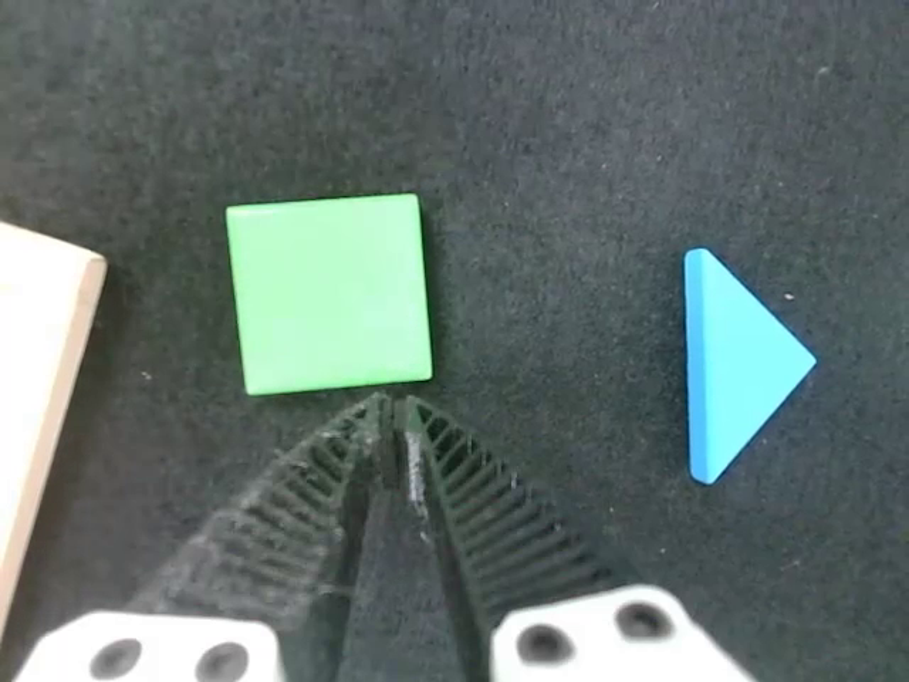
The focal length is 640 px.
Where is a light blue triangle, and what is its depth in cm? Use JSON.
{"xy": [739, 363], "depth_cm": 13.1}
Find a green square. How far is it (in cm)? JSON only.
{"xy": [330, 291], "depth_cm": 12.3}
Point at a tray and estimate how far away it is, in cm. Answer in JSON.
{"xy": [36, 385], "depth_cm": 12.5}
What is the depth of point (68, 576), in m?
0.133
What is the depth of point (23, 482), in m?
0.127
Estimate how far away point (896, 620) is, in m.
0.149
